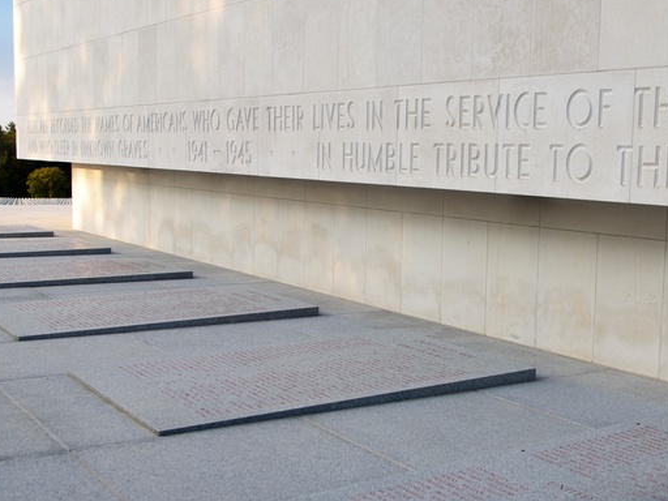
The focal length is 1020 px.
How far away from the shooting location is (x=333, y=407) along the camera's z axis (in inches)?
308

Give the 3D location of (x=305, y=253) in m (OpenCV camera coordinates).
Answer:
(-0.40, 0.05, 15.18)

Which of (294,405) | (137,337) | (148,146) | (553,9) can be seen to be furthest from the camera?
(148,146)

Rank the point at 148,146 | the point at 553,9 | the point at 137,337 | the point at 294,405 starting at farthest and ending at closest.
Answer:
the point at 148,146, the point at 137,337, the point at 553,9, the point at 294,405

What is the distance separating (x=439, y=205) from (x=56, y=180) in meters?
36.6

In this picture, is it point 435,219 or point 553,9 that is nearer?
point 553,9

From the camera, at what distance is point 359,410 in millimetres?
7865

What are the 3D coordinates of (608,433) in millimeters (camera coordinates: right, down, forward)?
(1932, 1293, 6963)

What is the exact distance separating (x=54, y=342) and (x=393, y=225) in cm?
448

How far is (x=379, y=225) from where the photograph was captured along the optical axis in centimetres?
1330

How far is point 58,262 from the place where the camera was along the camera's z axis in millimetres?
17108

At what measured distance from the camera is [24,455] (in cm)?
671

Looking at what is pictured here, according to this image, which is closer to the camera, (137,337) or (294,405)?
(294,405)

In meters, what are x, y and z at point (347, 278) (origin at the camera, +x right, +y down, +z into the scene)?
(0.20, 0.39, 14.06)

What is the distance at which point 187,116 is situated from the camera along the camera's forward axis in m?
17.0

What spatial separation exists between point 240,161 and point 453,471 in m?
9.69

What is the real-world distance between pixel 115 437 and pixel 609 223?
5.01 m

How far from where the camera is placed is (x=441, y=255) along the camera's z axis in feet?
39.3

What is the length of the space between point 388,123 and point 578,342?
3.42m

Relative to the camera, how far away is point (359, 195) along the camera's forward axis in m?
13.8

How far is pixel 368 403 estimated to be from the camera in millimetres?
7995

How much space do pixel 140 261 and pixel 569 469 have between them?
1258cm
